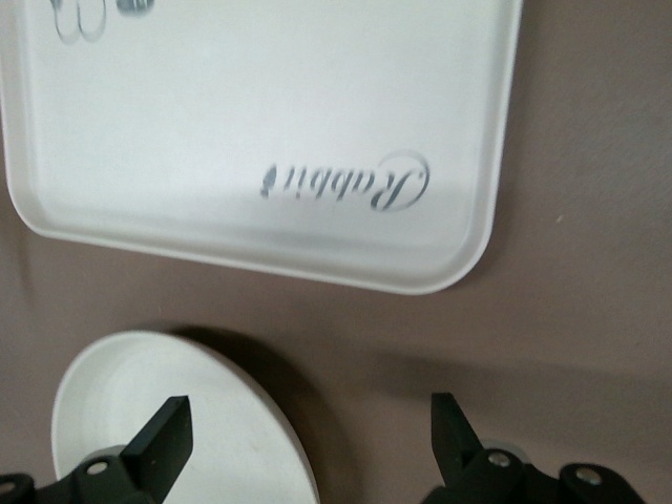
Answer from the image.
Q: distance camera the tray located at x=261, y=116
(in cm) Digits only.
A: 20.6
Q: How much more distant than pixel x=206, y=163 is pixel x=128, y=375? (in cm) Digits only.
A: 3.8
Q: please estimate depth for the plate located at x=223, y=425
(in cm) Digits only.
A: 24.0
